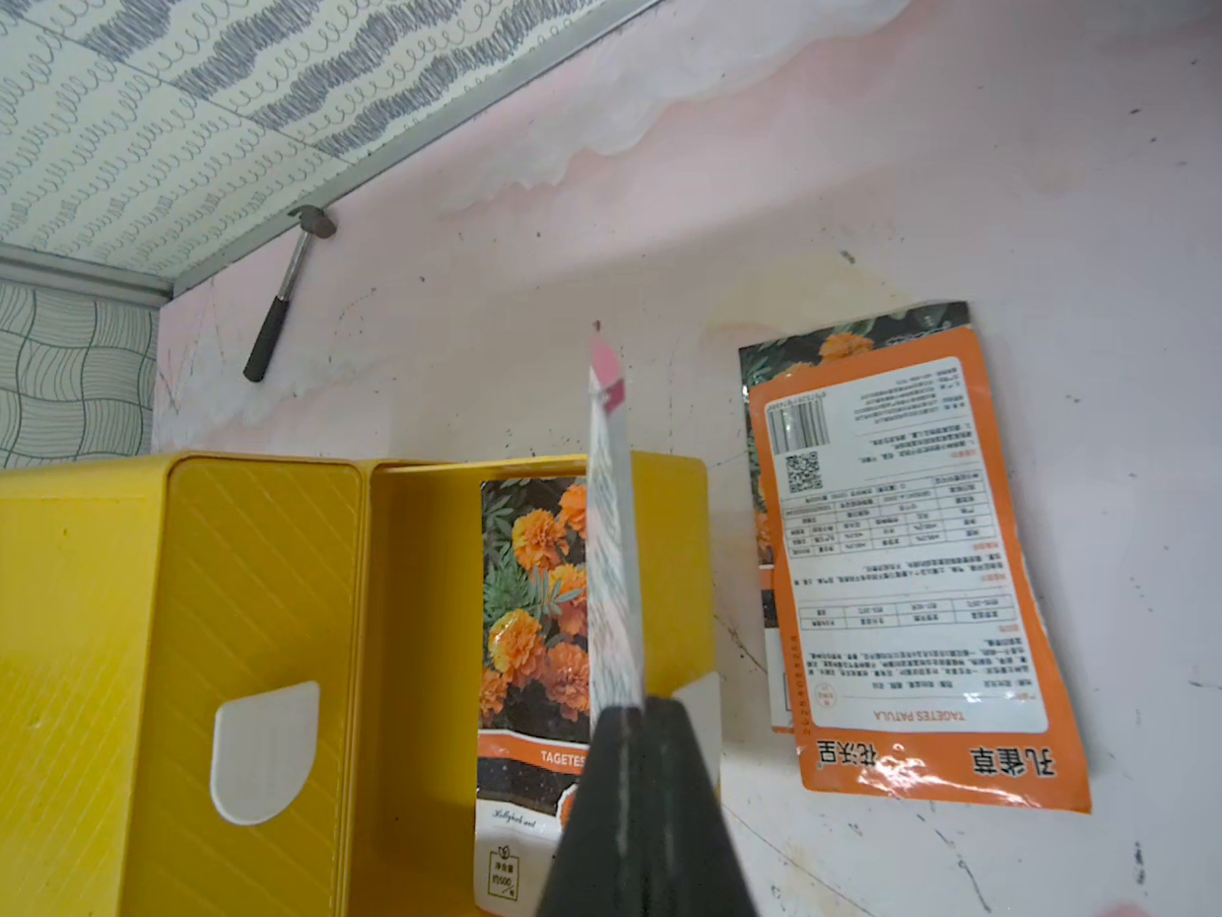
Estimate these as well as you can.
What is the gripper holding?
A thin, whitish item with a pink tip
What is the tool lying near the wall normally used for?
Driving in and pulling out nails
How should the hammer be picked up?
Grip it firmly by its black handle, allowing for the heavier metal head.
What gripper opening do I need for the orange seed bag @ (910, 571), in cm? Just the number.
10.8
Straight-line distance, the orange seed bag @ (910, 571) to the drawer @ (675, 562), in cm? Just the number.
11.3
